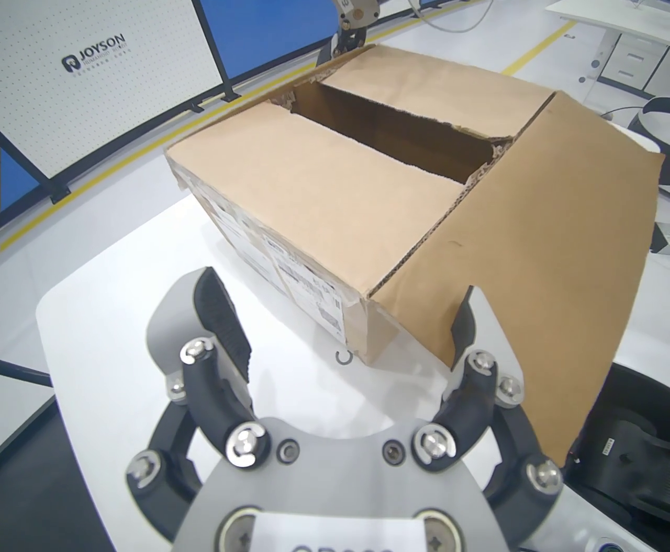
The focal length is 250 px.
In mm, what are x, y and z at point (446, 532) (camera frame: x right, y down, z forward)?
(22, 52, 47)

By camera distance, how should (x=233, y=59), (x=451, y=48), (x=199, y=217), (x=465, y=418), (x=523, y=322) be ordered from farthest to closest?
(x=451, y=48) > (x=233, y=59) > (x=199, y=217) > (x=523, y=322) > (x=465, y=418)

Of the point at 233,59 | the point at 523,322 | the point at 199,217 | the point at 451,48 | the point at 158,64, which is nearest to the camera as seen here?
the point at 523,322

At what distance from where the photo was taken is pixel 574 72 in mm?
1967

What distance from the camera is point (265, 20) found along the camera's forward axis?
6.282 feet

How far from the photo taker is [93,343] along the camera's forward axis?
0.30m

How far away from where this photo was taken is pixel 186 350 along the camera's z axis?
3.00 inches

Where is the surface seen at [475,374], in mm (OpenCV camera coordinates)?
(44, 32, 80)

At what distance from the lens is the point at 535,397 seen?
117 mm

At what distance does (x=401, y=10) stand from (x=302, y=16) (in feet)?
4.61

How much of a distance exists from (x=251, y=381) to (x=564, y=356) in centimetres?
26.5

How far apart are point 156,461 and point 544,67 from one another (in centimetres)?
334.6

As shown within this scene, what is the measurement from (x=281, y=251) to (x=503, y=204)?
0.15 metres

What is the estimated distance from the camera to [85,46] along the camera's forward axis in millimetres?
1298

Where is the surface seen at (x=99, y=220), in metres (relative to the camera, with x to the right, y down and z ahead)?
(-1.425, -0.331, 1.403)

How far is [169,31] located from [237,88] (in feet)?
1.99

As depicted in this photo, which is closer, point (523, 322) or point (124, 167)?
point (523, 322)

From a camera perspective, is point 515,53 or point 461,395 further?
point 515,53

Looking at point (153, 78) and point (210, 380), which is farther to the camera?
point (153, 78)

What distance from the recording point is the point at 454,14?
268.3 centimetres

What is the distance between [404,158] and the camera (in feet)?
1.31

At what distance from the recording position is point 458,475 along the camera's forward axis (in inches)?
2.14

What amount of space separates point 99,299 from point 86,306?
0.77 inches
